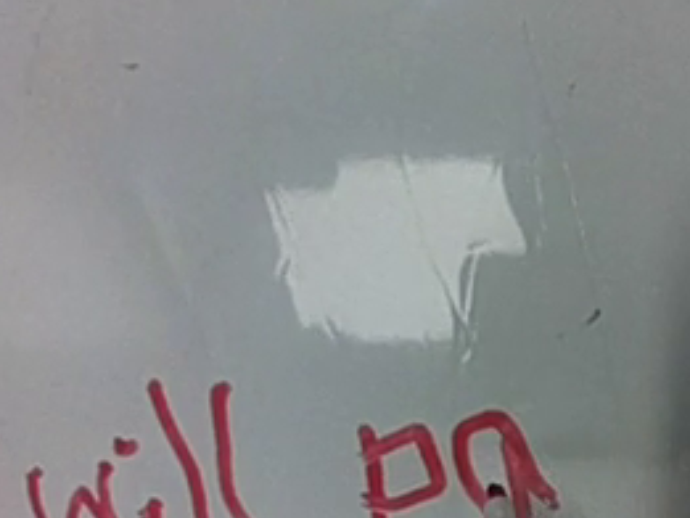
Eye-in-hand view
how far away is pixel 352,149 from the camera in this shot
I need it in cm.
~14.8 cm
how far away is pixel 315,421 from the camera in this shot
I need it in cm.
~16.0 cm
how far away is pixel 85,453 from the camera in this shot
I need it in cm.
~17.6 cm
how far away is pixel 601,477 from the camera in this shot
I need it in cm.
~14.7 cm
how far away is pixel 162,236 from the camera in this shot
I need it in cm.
~16.1 cm
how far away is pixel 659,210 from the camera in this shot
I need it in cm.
~13.6 cm
